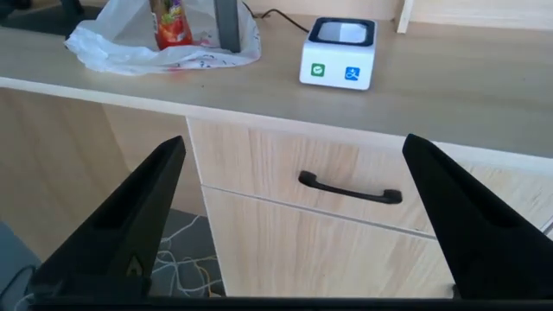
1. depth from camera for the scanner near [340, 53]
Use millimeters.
I'd estimate 355 mm.
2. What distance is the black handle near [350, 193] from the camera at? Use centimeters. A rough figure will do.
About 36 cm.
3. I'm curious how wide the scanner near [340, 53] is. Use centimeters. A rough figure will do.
9 cm or so.
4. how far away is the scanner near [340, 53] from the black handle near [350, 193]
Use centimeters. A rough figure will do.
About 18 cm apart.
